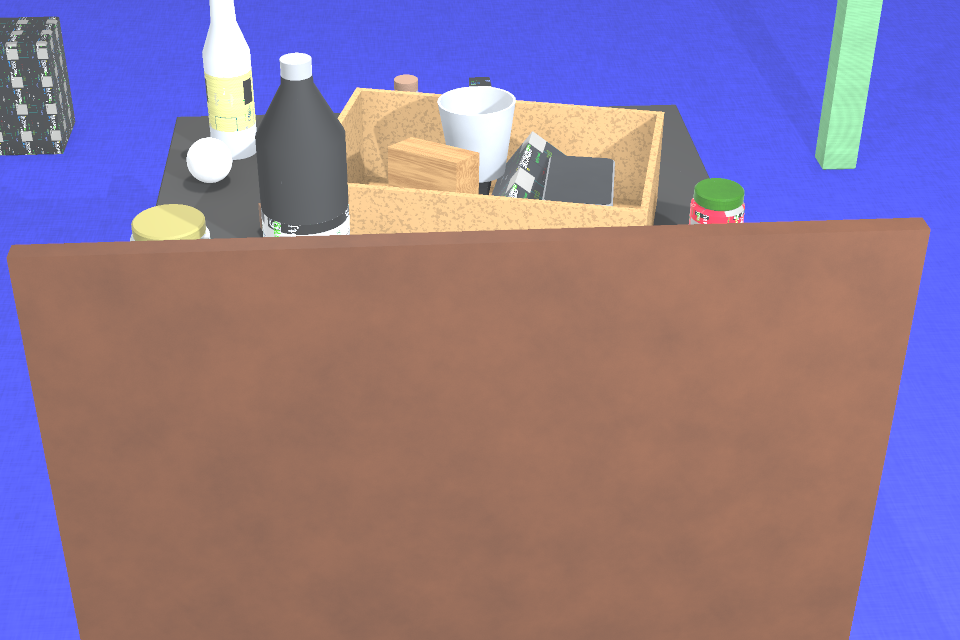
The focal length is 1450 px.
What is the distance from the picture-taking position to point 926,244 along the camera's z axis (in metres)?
1.159

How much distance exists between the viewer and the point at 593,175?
5.436ft

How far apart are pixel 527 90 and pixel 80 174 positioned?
1.208m

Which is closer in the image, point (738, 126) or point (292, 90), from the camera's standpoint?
point (292, 90)

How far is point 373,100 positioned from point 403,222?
0.270 m

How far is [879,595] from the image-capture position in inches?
90.01

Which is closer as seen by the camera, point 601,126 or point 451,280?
point 451,280

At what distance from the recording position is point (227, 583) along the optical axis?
1.295 meters

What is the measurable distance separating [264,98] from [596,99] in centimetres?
88.8

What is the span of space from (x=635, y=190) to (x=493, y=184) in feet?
0.585

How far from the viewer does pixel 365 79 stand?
399.1 centimetres

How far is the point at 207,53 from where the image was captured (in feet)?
5.988

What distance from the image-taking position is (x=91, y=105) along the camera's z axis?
383.1cm

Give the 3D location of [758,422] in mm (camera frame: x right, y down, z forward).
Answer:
(238, 88, 1243)

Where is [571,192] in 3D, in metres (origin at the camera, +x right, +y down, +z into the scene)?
(0.101, -0.141, 1.604)

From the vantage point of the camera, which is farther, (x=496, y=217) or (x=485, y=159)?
(x=485, y=159)

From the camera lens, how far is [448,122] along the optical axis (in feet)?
5.520

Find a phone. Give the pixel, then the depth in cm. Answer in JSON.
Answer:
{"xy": [580, 180], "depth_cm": 164.0}

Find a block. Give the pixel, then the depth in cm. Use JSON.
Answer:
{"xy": [433, 167], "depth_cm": 164.7}
